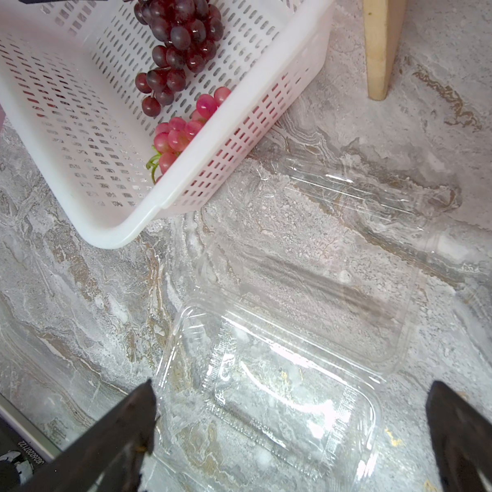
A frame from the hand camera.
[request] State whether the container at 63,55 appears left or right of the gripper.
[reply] Left
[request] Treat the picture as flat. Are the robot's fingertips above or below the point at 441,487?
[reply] Above
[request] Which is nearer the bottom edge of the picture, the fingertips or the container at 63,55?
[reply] The fingertips
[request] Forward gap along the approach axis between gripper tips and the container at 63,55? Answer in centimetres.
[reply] 33.0 centimetres
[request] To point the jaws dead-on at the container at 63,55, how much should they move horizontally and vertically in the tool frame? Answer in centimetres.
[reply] 27.5 centimetres left, 12.7 centimetres up
